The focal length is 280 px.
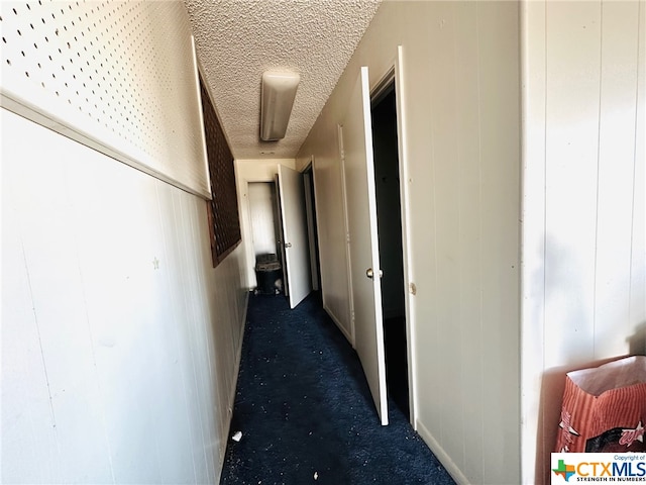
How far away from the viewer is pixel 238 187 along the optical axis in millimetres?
4586

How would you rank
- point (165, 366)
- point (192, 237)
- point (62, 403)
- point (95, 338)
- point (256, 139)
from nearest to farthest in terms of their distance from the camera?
point (62, 403) < point (95, 338) < point (165, 366) < point (192, 237) < point (256, 139)

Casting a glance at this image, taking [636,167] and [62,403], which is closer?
[62,403]

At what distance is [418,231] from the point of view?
142 cm

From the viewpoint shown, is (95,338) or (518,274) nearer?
(95,338)

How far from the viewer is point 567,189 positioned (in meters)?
0.90

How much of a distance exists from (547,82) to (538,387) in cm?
97

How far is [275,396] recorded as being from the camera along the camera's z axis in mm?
2012

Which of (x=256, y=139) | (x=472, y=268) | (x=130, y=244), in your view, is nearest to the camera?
(x=130, y=244)

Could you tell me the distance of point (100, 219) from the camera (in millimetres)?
603

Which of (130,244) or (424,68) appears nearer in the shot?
(130,244)

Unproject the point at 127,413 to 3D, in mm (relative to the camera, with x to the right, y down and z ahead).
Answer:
(-431, 378, 628)

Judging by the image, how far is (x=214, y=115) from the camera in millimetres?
2453

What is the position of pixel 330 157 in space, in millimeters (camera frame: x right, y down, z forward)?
(74, -837, 2791)

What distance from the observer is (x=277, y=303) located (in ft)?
13.3

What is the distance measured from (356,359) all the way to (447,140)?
1952mm

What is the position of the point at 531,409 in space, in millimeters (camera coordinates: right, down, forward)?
(707, 566, 964)

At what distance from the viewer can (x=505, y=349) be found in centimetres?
100

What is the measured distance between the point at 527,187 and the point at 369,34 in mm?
1417

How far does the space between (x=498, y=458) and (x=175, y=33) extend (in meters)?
2.19

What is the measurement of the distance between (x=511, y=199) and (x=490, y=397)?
751 mm

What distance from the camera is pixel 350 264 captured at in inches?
95.0

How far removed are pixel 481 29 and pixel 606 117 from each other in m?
0.48
